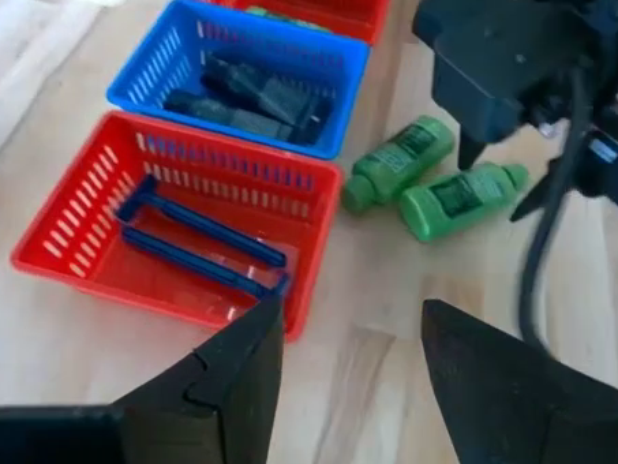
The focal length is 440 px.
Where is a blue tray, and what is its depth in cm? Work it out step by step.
Location: (317, 59)
Edges: (136, 49), (353, 103)
Apparent size = √((353 - 136)² + (103 - 49)²) = 224 px
Real size ≈ 16.1 cm
Depth = focal length · real size / apparent size = 440 · 16.1 / 224 = 31.6 cm
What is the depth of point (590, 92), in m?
0.202
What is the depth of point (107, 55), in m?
0.415
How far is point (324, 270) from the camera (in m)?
0.333
